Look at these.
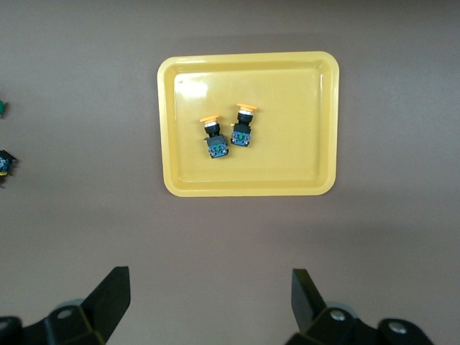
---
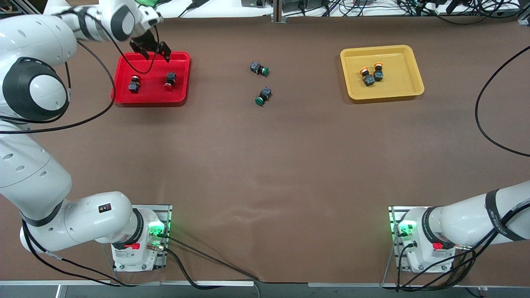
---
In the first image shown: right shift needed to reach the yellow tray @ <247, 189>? yes
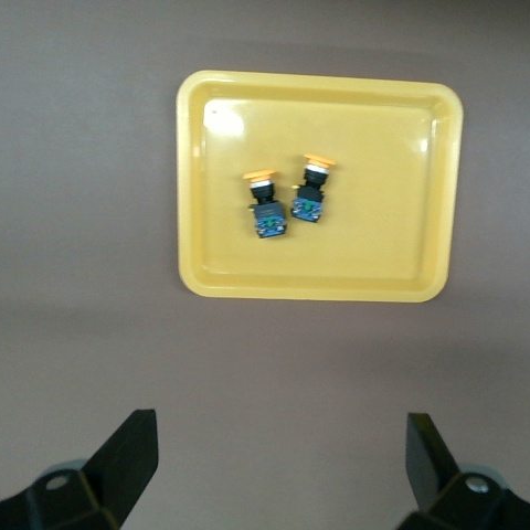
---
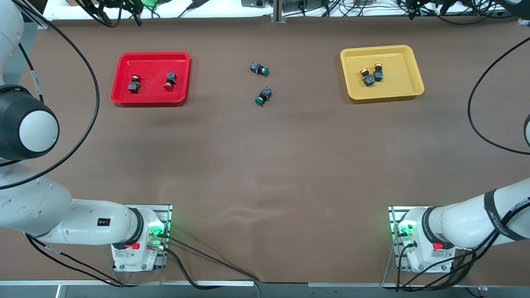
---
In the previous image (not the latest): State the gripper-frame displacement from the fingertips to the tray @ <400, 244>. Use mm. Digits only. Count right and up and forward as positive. +127, +42, +402
